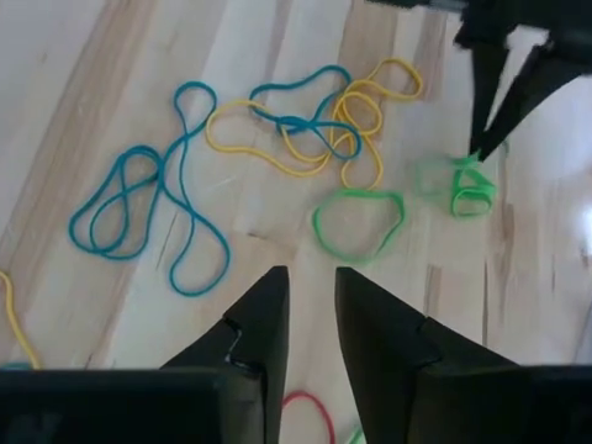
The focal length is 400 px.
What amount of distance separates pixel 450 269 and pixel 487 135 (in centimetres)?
9.0

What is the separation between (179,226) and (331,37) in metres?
0.189

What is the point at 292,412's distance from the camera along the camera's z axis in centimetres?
22.1

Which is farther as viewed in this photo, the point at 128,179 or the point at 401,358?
the point at 128,179

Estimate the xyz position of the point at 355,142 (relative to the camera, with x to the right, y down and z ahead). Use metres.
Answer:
(0.042, -0.056, 0.284)

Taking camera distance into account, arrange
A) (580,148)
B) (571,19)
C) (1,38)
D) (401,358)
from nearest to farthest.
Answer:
(401,358) → (571,19) → (1,38) → (580,148)

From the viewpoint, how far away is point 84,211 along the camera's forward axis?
22.4 centimetres

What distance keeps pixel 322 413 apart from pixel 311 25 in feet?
0.892

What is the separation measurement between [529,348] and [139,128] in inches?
11.47

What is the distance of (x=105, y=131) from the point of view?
9.52 inches

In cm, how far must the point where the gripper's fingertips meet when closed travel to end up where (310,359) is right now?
13.7

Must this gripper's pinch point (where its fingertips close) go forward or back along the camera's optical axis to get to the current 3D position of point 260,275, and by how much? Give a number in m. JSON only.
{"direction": "forward", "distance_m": 0.130}

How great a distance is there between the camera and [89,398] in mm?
33

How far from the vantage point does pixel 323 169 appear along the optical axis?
27.2 cm

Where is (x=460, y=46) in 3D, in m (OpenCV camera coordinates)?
(0.090, -0.096, 0.221)

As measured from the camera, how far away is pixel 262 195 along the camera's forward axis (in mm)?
255

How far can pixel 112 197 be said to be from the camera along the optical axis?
0.757 feet

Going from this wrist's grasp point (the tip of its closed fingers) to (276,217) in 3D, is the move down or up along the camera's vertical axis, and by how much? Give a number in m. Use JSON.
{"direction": "up", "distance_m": 0.021}

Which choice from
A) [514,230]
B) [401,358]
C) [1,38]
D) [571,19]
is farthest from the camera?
[514,230]

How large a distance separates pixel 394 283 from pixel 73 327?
18.8 centimetres

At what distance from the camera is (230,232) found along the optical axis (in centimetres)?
24.3

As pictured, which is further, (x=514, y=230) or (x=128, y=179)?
(x=514, y=230)

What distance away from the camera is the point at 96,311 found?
0.211m

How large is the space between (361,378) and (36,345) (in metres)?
0.187

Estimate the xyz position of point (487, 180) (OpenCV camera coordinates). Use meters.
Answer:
(0.143, -0.031, 0.303)

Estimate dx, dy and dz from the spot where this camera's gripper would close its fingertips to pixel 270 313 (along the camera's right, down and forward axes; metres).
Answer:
(-0.012, -0.001, -0.034)
